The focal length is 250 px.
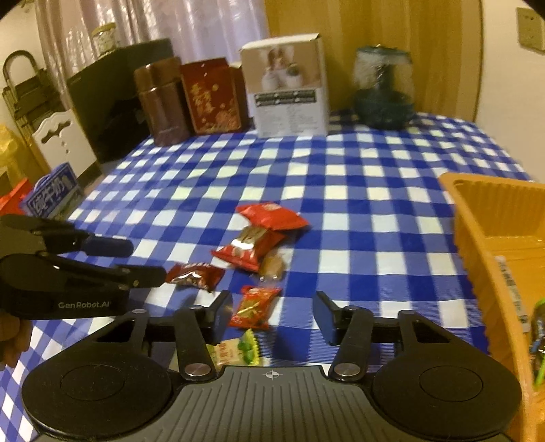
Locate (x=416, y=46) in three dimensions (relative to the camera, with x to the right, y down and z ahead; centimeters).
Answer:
(32.1, -41.1, 37.2)

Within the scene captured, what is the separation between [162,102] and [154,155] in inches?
4.62

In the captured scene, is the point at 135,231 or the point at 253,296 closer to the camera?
the point at 253,296

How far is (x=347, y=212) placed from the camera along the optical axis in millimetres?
281

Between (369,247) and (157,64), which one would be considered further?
(157,64)

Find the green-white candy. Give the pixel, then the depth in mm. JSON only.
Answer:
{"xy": [238, 350], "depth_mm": 177}

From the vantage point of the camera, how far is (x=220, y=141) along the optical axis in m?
0.483

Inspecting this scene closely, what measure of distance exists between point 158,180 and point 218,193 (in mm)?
139

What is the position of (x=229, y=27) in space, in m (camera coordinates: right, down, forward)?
(-0.220, -1.121, 1.034)

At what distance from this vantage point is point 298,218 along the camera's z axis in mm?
267

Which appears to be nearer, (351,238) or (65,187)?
(351,238)

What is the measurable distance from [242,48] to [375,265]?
1.298ft

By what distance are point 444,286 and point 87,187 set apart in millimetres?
1549

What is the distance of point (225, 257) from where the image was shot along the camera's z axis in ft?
0.768

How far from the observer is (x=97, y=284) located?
12.4cm

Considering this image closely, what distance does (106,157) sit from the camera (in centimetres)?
79.8

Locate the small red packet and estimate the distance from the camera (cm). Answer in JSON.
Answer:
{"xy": [254, 306], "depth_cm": 19.8}

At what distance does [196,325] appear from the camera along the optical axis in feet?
0.258

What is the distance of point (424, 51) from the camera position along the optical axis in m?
0.375

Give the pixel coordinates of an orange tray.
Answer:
(491, 238)
